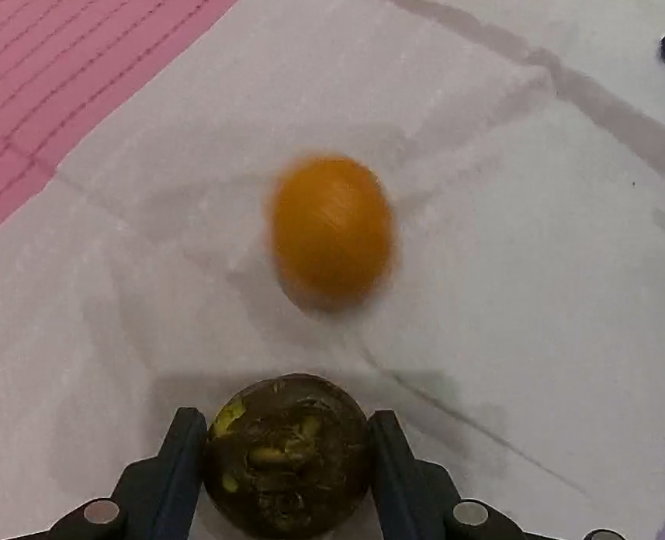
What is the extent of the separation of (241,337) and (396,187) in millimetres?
70

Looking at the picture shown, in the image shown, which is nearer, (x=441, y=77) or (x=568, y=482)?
(x=568, y=482)

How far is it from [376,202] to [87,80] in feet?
0.45

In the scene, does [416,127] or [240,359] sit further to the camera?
[416,127]

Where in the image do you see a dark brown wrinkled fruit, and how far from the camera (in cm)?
(288, 455), 9.1 cm

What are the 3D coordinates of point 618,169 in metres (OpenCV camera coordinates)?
(0.119, -0.042, 0.170)

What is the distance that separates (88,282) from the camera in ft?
0.45

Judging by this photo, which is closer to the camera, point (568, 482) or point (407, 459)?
point (407, 459)

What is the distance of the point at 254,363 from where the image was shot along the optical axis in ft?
0.44

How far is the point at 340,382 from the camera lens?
0.13m

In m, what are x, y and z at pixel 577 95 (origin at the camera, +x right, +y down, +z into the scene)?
(0.108, -0.076, 0.179)

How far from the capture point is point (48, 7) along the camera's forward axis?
0.614 ft

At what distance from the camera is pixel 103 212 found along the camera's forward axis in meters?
0.15

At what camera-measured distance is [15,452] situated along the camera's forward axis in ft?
0.38

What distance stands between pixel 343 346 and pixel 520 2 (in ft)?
0.64

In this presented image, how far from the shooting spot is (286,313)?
0.14 metres

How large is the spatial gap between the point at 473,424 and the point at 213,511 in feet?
0.26

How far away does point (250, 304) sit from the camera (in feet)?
0.46
